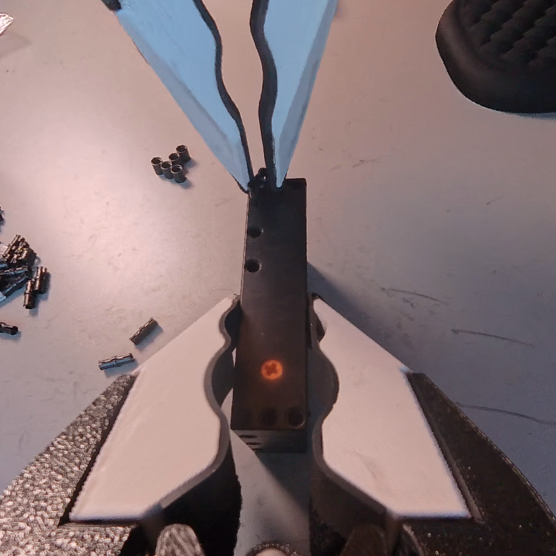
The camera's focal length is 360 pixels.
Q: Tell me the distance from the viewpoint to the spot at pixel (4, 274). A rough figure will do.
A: approximately 8 inches
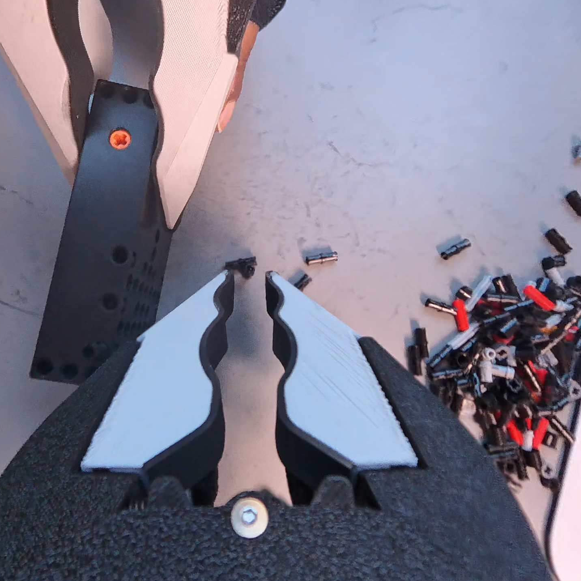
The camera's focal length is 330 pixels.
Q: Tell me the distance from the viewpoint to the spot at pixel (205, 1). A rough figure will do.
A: approximately 4 inches
